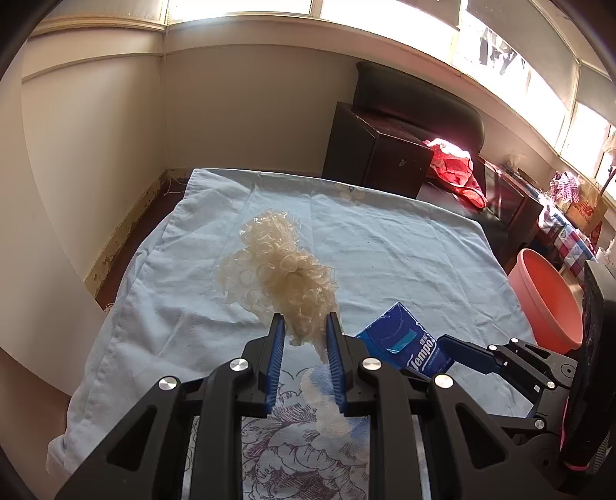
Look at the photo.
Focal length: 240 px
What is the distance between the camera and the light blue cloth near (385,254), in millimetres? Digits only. 285
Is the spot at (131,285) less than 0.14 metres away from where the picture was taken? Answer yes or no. No.
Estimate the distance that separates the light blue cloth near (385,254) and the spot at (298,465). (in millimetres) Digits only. 247
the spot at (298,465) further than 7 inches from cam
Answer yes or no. No.
